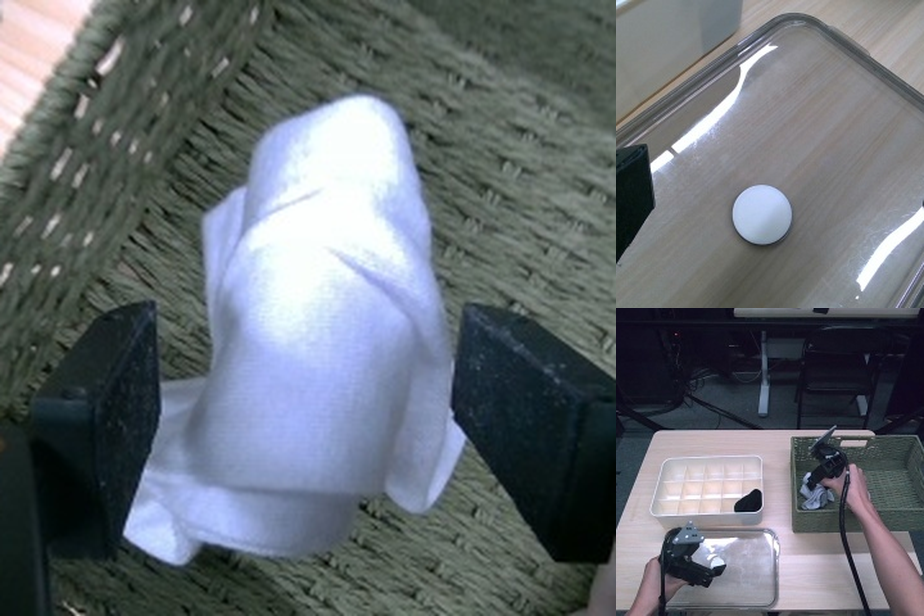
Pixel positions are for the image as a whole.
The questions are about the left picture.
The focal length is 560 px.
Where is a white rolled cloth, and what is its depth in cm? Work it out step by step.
Position in the image: (331, 281)
Edges: (277, 554), (391, 106)
Size in the image = sqrt((391 - 277)^2 + (554 - 106)^2) = 462 px
Physical size ≈ 8.7 cm
Distance from the camera = focal length * physical size / size in the image = 560 * 8.7 / 462 = 10.5 cm
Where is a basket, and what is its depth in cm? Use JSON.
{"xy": [612, 165], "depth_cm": 15.6}
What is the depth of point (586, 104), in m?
0.156
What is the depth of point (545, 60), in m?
0.157
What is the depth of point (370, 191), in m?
0.104
